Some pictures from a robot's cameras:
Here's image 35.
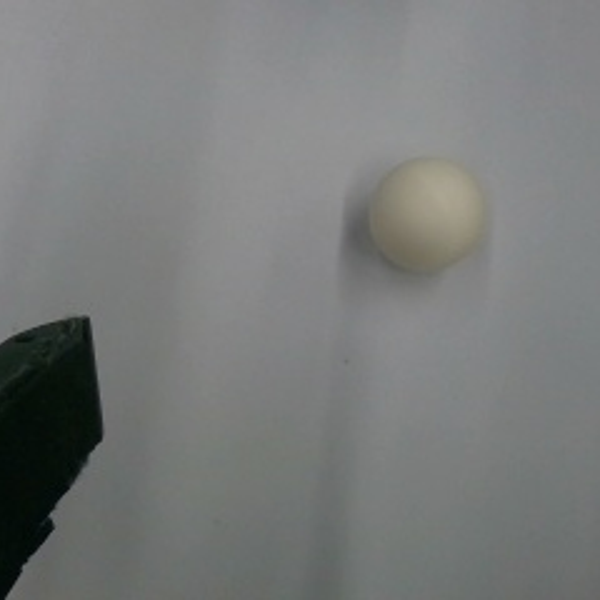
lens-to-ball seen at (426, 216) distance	0.177 m
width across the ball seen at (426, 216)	0.040 m
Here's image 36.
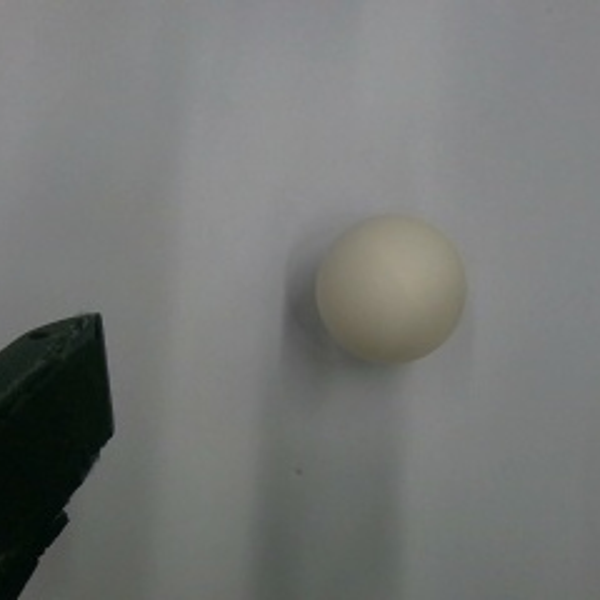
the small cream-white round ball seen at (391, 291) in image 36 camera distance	0.131 m
